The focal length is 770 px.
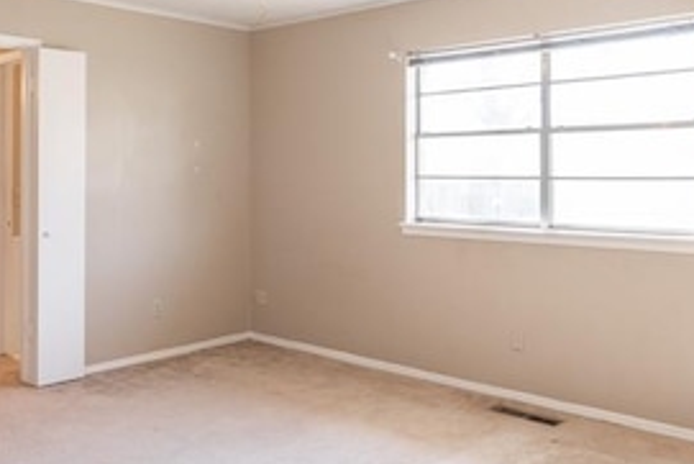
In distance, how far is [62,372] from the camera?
502 cm

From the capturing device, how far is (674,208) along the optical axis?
415 cm

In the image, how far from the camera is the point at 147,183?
5519mm

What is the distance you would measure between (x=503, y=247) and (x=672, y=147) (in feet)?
3.69

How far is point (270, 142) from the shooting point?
19.7ft

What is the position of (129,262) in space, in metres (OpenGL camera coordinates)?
(-1.54, -0.20, -5.46)

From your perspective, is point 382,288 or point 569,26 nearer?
point 569,26

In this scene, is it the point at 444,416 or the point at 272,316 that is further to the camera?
the point at 272,316

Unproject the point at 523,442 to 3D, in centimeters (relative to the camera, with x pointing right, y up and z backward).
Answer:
(87, -103, -406)

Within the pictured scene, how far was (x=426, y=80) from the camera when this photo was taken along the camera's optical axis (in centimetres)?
511

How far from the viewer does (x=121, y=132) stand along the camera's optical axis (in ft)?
17.4

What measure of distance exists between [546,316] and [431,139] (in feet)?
4.46

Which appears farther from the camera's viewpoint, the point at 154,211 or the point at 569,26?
the point at 154,211

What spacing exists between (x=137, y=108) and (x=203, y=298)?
1.55 metres

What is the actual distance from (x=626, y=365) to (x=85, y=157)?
354 centimetres

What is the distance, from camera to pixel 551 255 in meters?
4.52

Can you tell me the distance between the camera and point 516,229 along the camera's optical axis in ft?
15.4

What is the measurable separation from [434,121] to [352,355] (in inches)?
69.0

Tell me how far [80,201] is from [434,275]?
2.36 metres

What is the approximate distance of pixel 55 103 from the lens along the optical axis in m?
4.82

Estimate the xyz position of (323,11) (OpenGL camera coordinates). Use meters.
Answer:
(-0.17, 1.61, -5.44)
